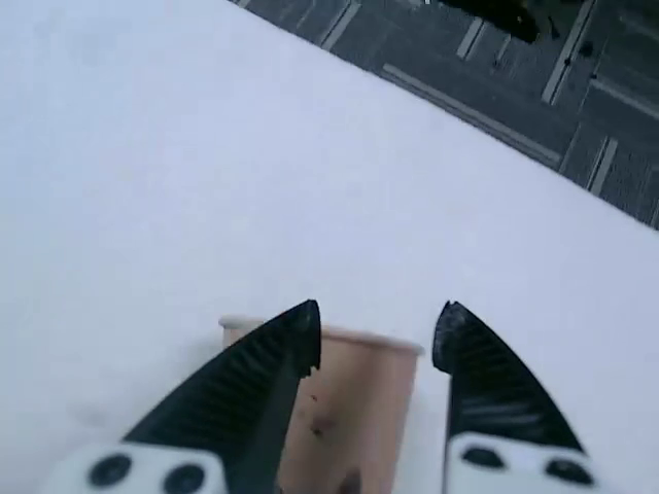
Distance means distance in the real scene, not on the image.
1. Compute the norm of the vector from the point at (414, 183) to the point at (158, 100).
approx. 13.3 centimetres
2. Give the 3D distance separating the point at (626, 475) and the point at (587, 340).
approx. 6.4 centimetres
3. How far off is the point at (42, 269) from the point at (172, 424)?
approx. 14.9 centimetres
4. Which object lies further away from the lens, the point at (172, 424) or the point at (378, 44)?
the point at (378, 44)
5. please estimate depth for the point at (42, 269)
approx. 20.1 centimetres
